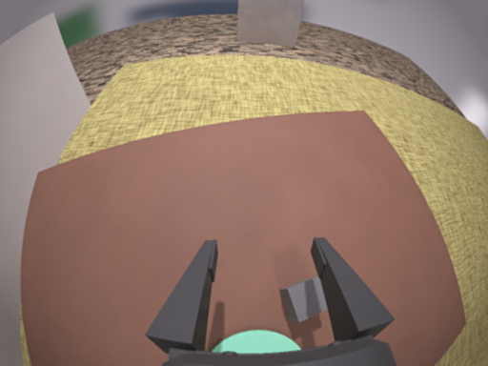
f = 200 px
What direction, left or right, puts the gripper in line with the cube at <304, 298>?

right

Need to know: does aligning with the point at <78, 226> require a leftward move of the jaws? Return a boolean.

true

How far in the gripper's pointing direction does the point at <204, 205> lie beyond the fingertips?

7.2 cm

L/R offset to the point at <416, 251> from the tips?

19.7 cm to the right

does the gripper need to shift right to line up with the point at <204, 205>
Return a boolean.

false

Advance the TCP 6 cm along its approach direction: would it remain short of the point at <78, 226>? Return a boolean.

false

